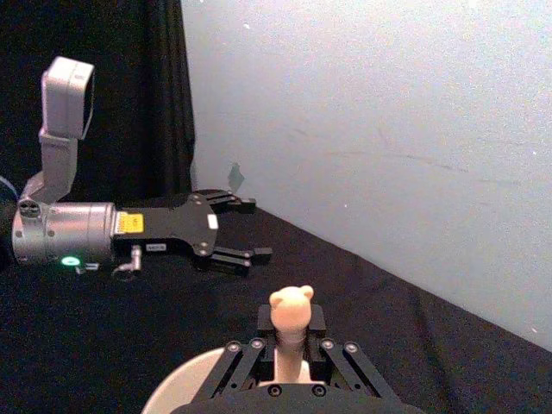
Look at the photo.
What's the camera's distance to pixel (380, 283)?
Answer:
48.7 cm
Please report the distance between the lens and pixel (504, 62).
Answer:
35.7 cm
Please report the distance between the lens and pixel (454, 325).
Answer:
40.6 cm
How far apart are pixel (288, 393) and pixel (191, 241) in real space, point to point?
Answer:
24.0 cm
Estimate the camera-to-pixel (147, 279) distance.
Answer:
48.1 cm
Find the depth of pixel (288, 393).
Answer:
9.5 cm
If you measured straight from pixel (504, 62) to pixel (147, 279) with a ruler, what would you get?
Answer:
51.1 cm
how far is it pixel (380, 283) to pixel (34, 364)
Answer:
42.1 cm
